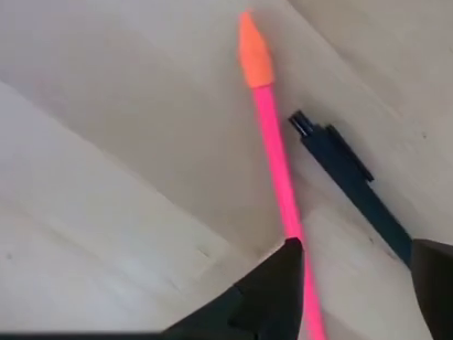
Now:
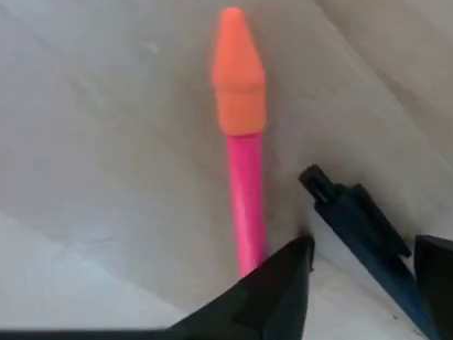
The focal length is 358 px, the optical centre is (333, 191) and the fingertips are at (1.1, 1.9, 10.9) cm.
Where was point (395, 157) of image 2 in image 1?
[353, 104]
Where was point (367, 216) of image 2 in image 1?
[338, 149]
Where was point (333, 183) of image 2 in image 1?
[312, 123]
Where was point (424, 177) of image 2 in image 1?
[375, 118]
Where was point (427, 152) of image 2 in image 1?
[374, 100]
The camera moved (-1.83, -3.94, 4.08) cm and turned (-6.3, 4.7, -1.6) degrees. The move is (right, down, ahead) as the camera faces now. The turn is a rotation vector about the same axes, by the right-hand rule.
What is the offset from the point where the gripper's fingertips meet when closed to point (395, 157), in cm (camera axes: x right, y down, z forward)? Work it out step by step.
Same point in image 1: (353, 104)
Lens distortion: small
Without the rotation = (353, 104) rotated by (6.3, -4.7, 1.6) degrees = (327, 61)
Parallax in y = 61 - 157 = -96 px
Pixels from centre = 61 - 191 = -130 px
Depth = (focal length · move down - pixels from centre · move ahead) / parallax = (358 · (-3.94) - (-130) · 4.08) / (-96) = (-1410.52 - (-530.4)) / (-96) = -880.12 / (-96) = 9.2 cm
Right of the camera = (x - centre x) · depth / focal length = (395 - 333) · 9.2 / 358 = 1.6 cm
Down from the camera = (y - centre y) · depth / focal length = (157 - 191) · 9.2 / 358 = -0.9 cm
From the fingertips = (right, down, depth) - fingertips = (1.6, -0.9, 9.2) - (1.1, 1.9, 10.9) = (0.5, -2.8, -1.7) cm
Between the fingers? no
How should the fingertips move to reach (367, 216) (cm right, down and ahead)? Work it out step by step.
Same point in image 1: (338, 149)
Lens distortion: small
Without the rotation = (338, 149) rotated by (6.3, -4.7, 1.6) degrees = (310, 108)
Parallax in y = 108 - 216 = -108 px
Pixels from centre = 108 - 191 = -83 px
Depth = (focal length · move down - pixels from centre · move ahead) / parallax = (358 · (-3.94) - (-83) · 4.08) / (-108) = (-1410.52 - (-338.64)) / (-108) = -1071.88 / (-108) = 9.9 cm
Right of the camera = (x - centre x) · depth / focal length = (367 - 333) · 9.9 / 358 = 0.9 cm
Down from the camera = (y - centre y) · depth / focal length = (216 - 191) · 9.9 / 358 = 0.7 cm
From the fingertips = (right, down, depth) - fingertips = (0.9, 0.7, 9.9) - (1.1, 1.9, 10.9) = (-0.2, -1.2, -1.0) cm
Between the fingers? maybe
